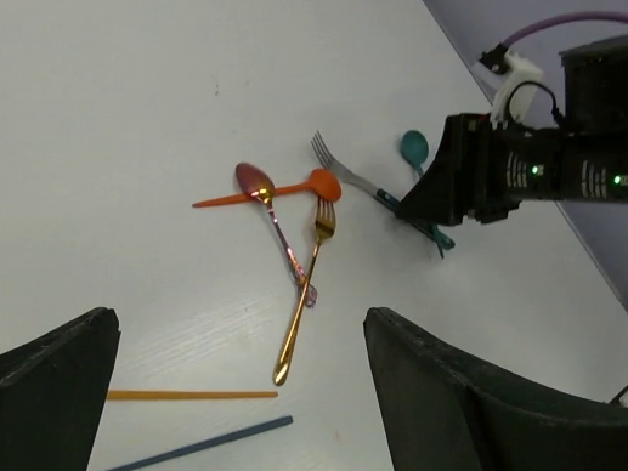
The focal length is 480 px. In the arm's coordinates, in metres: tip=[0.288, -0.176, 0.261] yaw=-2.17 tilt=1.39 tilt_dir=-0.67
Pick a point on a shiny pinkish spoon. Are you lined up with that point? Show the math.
Shiny pinkish spoon: pixel (272, 214)
Going straight down, the gripper lands at: (128, 432)
Offset right in the picture ≈ 0.112 m
Offset up in the picture ≈ 0.208 m
Picture right, in the arm's axes = (cos(yaw), sin(yaw)) = (cos(-2.17), sin(-2.17)) = (-0.564, -0.826)
Picture up, in the arm's axes = (-sin(yaw), cos(yaw)) = (0.826, -0.564)
Move = offset right × picture right + offset up × picture up = 0.112 × (-0.564, -0.826) + 0.208 × (0.826, -0.564) = (0.109, -0.210) m
New position = tip + move = (0.288, -0.176) + (0.109, -0.210) = (0.397, -0.386) m
Distance to move = √(0.109² + (-0.210)²) = 0.237 m
Lined up (within 0.02 m)? 0.237 ≥ 0.02, so no
